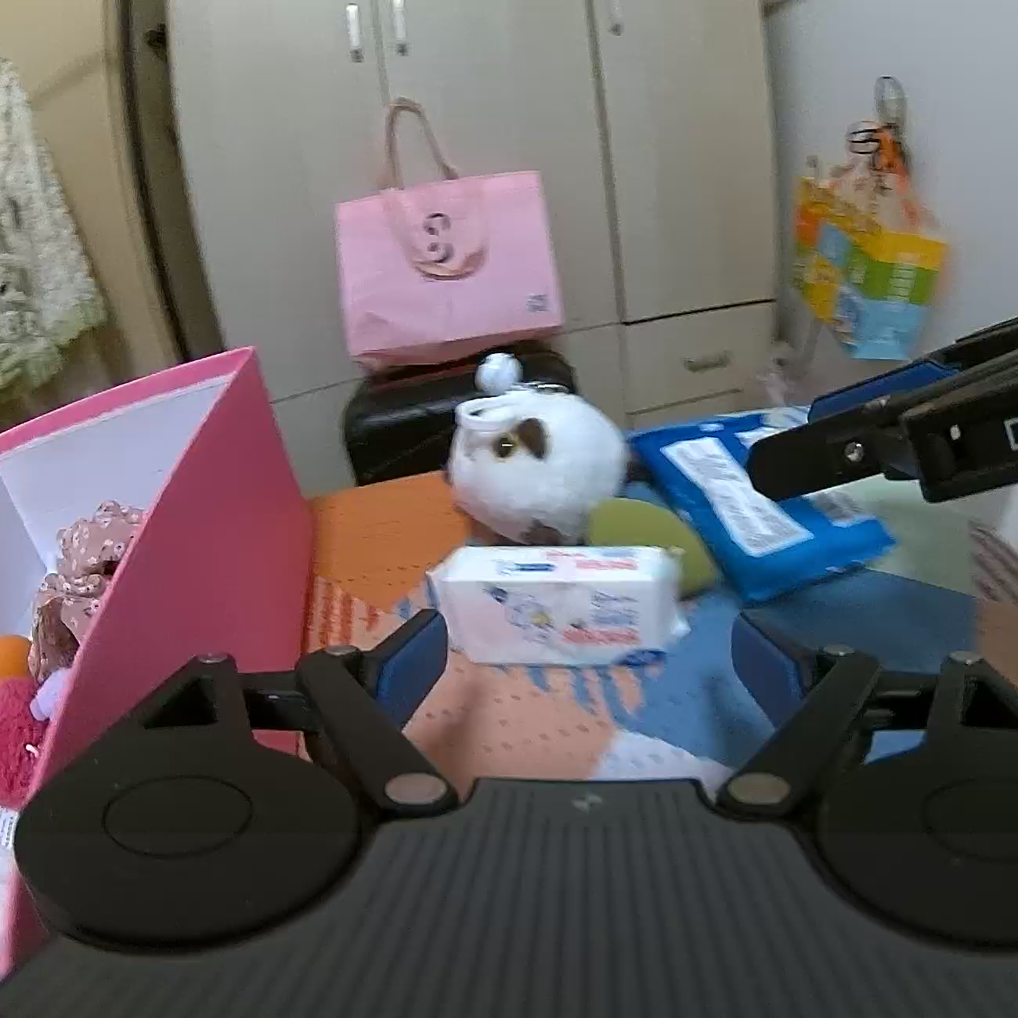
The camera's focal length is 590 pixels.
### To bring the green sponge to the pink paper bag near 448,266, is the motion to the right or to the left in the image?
Left

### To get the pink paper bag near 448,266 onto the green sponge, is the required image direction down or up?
Down

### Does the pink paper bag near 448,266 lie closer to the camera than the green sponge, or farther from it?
Farther

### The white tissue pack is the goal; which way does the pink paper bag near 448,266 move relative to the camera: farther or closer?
Closer

